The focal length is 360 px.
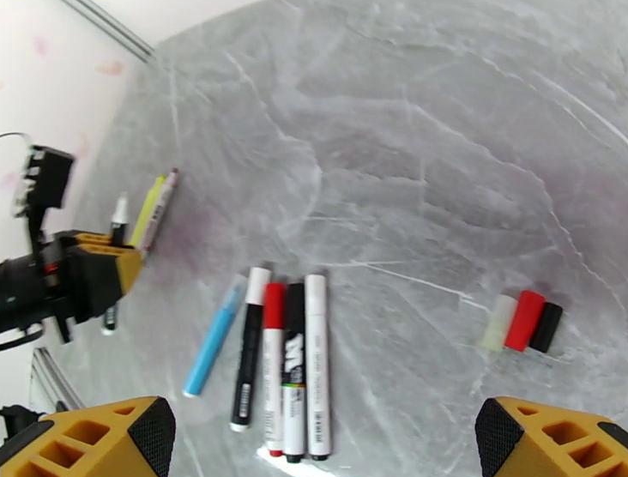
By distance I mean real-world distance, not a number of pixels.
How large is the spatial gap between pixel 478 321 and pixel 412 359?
5.3cm

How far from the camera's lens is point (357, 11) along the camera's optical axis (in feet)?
1.24

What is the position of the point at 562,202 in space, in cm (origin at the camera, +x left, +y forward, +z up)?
(-17.8, 21.3, 2.6)

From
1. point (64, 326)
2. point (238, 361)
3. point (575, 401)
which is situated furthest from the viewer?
point (238, 361)

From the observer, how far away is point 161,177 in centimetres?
44.4

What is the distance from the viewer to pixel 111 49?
0.64 metres

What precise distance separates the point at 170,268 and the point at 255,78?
0.842 feet

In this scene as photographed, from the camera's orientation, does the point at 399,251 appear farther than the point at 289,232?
No

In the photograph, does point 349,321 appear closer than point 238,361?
Yes

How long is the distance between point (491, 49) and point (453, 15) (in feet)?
0.23

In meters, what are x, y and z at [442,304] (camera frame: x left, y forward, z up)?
(-0.089, 0.239, -0.046)

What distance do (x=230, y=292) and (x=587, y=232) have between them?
30.0 cm

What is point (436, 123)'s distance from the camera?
11.16 inches

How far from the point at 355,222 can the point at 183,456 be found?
29.4cm

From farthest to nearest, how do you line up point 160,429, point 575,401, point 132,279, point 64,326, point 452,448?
point 132,279
point 64,326
point 452,448
point 575,401
point 160,429

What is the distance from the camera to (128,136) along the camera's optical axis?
1.873 ft

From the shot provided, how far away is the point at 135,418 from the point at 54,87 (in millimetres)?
782

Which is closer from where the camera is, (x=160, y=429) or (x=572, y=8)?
(x=160, y=429)

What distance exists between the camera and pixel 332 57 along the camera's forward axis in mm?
370

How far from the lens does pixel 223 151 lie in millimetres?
406

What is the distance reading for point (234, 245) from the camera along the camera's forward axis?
13.80 inches

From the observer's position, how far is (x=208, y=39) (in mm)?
545

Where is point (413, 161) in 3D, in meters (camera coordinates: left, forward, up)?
(-0.080, 0.284, 0.063)
